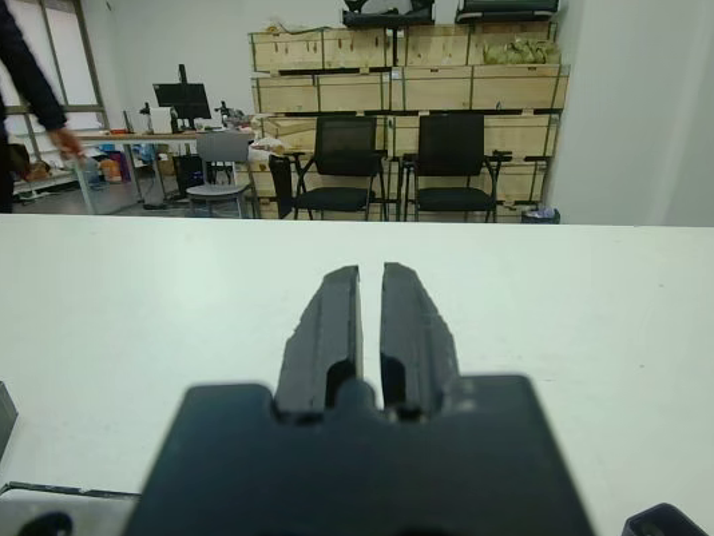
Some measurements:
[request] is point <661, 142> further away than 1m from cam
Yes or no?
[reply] yes
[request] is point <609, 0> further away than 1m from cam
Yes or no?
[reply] yes
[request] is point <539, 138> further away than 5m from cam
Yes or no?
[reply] no
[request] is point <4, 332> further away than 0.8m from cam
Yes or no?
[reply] no
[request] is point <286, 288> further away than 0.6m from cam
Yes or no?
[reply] no
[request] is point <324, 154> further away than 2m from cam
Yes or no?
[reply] yes
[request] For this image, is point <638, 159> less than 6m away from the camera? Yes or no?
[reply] yes
